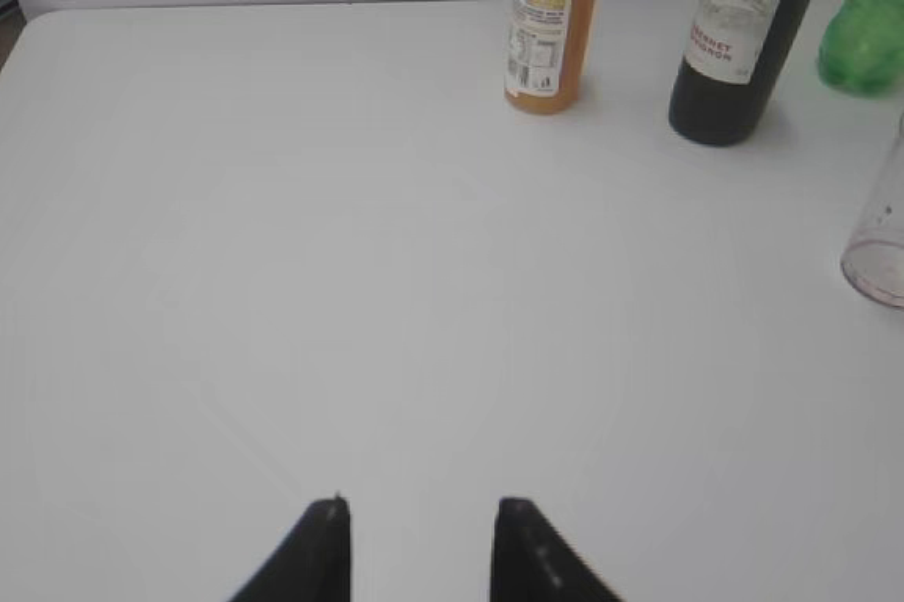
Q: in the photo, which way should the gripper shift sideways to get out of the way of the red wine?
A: left
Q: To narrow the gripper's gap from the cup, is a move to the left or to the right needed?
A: right
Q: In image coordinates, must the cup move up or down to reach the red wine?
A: up
